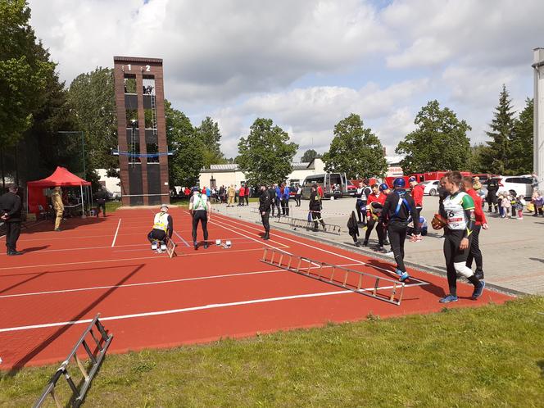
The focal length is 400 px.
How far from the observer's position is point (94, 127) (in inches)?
2377

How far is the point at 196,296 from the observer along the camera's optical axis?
22.7ft

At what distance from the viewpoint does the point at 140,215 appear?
2905cm

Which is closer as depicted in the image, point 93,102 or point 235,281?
point 235,281

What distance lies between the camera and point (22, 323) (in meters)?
5.80

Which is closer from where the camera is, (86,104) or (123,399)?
(123,399)

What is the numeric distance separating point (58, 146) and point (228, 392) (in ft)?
127

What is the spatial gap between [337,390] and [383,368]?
24.7 inches

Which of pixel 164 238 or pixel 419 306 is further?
pixel 164 238

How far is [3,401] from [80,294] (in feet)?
13.4

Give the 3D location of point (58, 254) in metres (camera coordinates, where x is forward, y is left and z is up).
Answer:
(12.23, 6.55, -1.55)

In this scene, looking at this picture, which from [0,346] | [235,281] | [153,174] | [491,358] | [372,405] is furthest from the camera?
[153,174]

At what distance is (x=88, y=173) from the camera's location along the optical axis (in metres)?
45.2

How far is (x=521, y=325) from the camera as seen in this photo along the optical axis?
15.7 ft

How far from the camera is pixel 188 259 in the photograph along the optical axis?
10.6 meters

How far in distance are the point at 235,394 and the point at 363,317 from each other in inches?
104

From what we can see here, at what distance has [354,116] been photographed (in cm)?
5731

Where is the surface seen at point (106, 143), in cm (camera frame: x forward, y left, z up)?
(6100, 2525, 921)

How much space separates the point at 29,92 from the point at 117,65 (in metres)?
24.7

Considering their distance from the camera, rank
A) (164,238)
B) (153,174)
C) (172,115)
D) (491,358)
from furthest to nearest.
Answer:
(172,115) → (153,174) → (164,238) → (491,358)

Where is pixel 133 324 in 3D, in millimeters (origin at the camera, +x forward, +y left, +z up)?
(5645, 1954, -1699)

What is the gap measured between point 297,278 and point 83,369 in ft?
16.1

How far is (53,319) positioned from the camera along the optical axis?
5.96 m
